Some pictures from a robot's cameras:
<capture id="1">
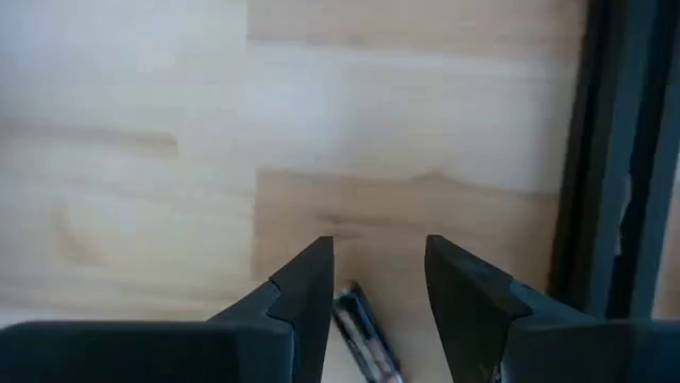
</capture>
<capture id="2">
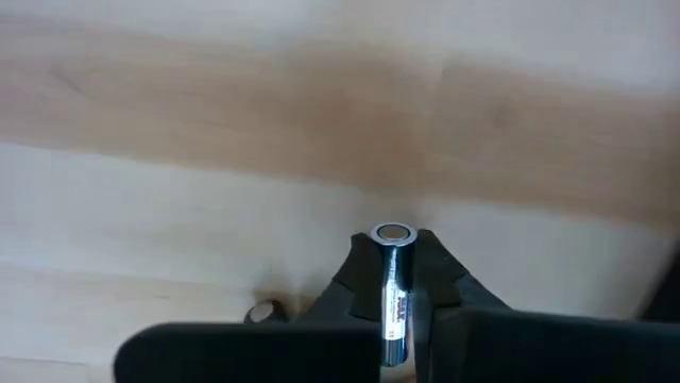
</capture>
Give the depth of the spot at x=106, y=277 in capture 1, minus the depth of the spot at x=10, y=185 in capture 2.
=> 2.4 centimeters
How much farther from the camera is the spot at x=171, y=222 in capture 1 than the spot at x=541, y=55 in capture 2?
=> 2.8 centimeters
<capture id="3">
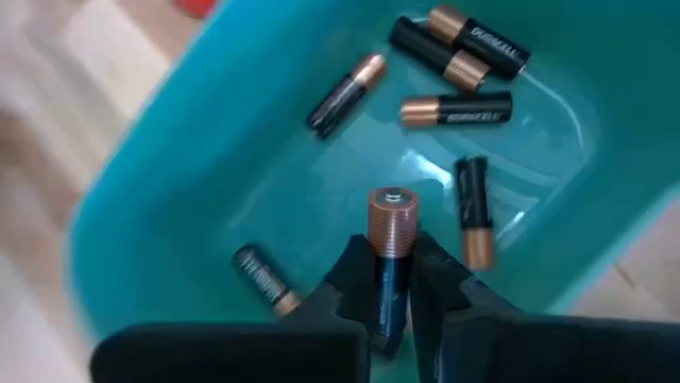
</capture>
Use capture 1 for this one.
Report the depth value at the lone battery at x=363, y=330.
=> 12.5 centimeters
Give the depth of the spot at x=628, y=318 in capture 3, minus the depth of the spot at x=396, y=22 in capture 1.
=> 3.8 centimeters
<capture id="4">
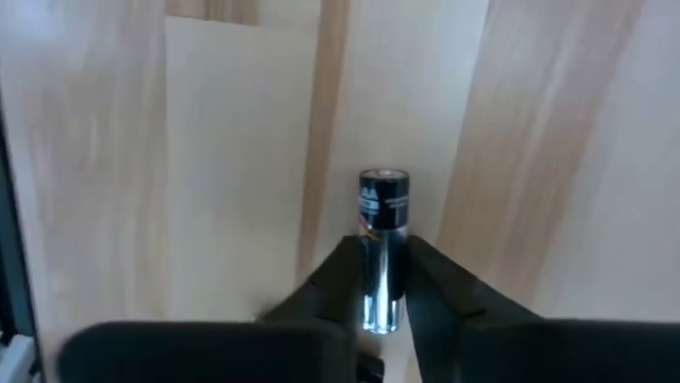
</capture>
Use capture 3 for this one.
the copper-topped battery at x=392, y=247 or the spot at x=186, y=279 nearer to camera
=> the copper-topped battery at x=392, y=247
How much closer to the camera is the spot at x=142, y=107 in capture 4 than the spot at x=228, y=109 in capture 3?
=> 4.4 centimeters
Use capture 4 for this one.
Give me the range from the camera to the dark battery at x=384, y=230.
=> 8.9 centimeters
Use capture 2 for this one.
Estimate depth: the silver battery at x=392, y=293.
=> 8.5 centimeters
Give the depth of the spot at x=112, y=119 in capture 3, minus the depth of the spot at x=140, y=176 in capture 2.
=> 10.3 centimeters
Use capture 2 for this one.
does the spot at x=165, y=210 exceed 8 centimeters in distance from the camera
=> yes
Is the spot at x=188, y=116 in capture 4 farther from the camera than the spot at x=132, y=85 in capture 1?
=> no
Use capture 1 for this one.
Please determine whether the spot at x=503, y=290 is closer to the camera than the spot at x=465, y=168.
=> yes
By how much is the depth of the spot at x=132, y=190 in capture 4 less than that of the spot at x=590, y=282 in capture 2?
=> 3.2 centimeters
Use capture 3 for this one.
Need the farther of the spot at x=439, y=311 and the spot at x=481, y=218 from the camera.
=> the spot at x=481, y=218
